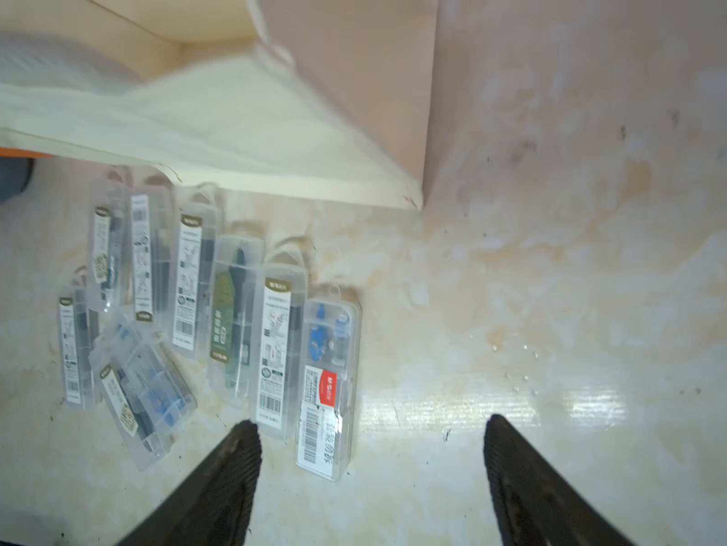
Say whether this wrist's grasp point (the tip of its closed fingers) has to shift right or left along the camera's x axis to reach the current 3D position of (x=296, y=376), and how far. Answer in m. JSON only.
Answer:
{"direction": "left", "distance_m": 0.057}

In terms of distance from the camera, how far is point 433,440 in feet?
0.715

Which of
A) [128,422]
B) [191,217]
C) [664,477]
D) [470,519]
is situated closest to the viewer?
[664,477]

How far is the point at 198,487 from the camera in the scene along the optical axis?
0.234 ft

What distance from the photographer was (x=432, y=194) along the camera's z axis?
0.204 m

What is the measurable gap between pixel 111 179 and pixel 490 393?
0.393 metres

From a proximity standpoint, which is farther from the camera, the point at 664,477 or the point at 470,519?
the point at 470,519

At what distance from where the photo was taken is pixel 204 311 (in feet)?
0.891

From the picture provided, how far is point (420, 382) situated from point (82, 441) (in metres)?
0.434

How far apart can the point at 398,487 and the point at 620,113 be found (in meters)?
0.267

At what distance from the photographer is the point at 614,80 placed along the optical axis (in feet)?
0.531

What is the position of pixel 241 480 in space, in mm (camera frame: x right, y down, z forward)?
(-33, 53, 86)

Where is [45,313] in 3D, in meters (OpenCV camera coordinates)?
(-0.400, 0.047, 0.398)

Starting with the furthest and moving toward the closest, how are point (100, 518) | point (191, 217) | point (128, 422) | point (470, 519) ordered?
point (100, 518) → point (128, 422) → point (191, 217) → point (470, 519)

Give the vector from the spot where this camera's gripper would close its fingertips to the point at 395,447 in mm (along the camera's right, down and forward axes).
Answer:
(20, 73, 134)

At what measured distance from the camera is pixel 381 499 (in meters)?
0.238

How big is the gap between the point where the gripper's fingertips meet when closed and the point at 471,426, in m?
0.139

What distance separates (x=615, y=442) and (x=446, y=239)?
147 millimetres

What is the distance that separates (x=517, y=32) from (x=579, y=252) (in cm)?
12.8

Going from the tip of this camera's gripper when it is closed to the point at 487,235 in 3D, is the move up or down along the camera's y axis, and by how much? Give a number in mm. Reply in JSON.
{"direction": "up", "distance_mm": 71}

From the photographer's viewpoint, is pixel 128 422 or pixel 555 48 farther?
pixel 128 422

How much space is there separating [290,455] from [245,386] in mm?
68

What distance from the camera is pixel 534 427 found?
192 mm

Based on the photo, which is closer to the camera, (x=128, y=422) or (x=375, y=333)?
(x=375, y=333)

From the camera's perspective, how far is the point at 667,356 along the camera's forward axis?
163 millimetres

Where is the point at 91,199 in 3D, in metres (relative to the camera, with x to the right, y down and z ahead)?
(-0.279, -0.071, 0.320)

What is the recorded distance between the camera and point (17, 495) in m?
0.458
